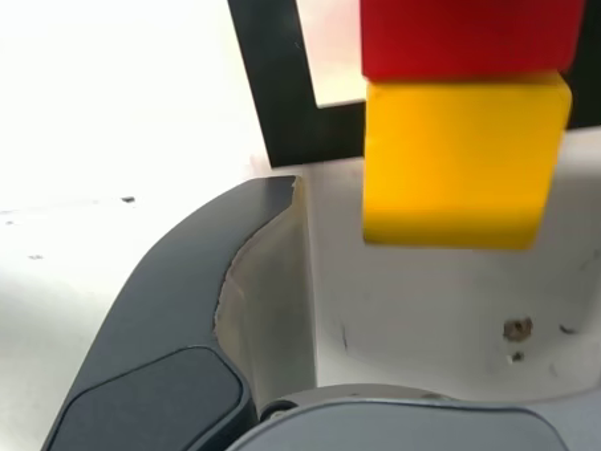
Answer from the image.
Taking the yellow cube at column 463, row 159 as the reference, the spot at pixel column 587, row 313 is farther away by 6.7 centimetres.
From where the picture was taken, the spot at pixel column 329, row 373 is about 21.3 centimetres away.
The camera sees the spot at pixel column 418, row 263 at a depth of 17.7 centimetres.
The range from the camera to the spot at pixel column 118, row 219 is 18.2 centimetres.
The straight-line distance between the spot at pixel column 118, row 219 and the yellow cube at column 463, row 159 is 12.2 centimetres.
The z-distance from the camera to the spot at pixel column 341, row 226 is 17.2 centimetres.
The vector from the spot at pixel column 110, row 254 to the spot at pixel column 329, row 373 has a length of 9.9 centimetres.
From where the picture was taken, the spot at pixel column 122, row 171 is about 17.1 centimetres away.
